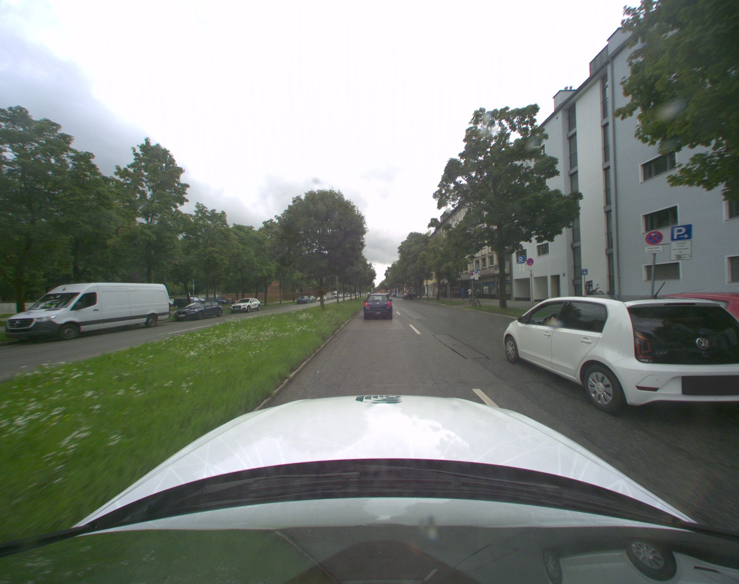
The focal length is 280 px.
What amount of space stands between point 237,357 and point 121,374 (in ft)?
5.45

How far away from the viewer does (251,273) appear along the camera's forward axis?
33916 millimetres

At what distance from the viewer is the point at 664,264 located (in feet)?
49.2

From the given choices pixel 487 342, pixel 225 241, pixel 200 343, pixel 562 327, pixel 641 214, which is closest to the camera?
pixel 562 327

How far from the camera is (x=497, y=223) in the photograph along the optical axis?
1660 centimetres

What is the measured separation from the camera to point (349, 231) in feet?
59.5

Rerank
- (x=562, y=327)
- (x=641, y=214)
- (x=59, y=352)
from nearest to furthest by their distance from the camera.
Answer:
(x=562, y=327) < (x=59, y=352) < (x=641, y=214)

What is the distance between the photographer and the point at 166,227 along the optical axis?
19.3m

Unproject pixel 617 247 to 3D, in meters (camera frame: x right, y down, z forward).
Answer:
(15.41, -2.70, 17.53)

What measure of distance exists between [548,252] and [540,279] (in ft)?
9.80

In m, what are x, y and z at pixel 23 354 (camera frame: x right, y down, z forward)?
(-11.33, 2.04, 8.93)

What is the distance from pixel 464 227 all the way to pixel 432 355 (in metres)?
12.7

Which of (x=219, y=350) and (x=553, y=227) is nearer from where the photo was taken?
(x=219, y=350)

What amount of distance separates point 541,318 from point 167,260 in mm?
24059

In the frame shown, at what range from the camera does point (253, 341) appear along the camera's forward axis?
6.53 meters

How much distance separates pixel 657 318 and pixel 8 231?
77.6 feet

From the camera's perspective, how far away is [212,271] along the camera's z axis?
27992 mm

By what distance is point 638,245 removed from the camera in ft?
53.3

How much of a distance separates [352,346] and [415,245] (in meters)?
46.7

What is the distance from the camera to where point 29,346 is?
10623 mm

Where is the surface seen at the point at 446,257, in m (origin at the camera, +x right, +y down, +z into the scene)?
(8.66, -3.89, 33.27)

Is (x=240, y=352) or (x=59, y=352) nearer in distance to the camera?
(x=240, y=352)

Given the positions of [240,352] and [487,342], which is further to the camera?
[487,342]
